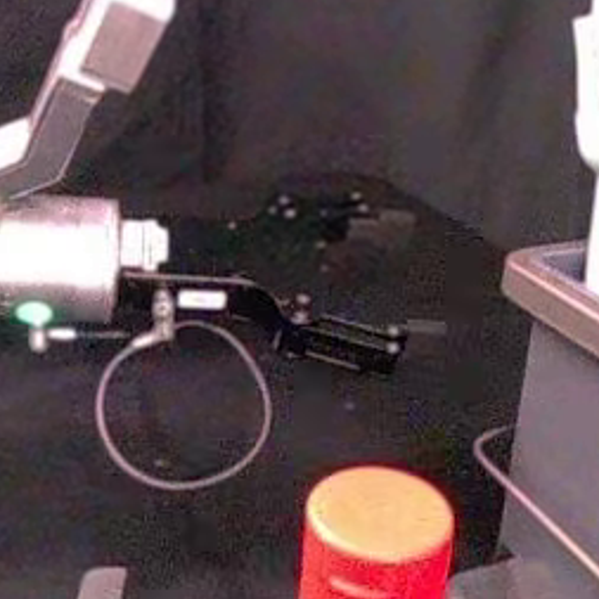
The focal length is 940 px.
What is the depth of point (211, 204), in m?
0.845
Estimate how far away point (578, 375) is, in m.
0.312
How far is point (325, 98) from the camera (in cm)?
89.2
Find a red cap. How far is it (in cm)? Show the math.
Position in the image: (379, 526)
Opposite edges: (305, 552), (448, 565)
Size in pixels = √((448 − 305)² + (565 − 552)²) = 144 px
Real size ≈ 2.7 cm
Depth = focal length × real size / size in pixels = 940 × 2.7 / 144 = 17.6 cm
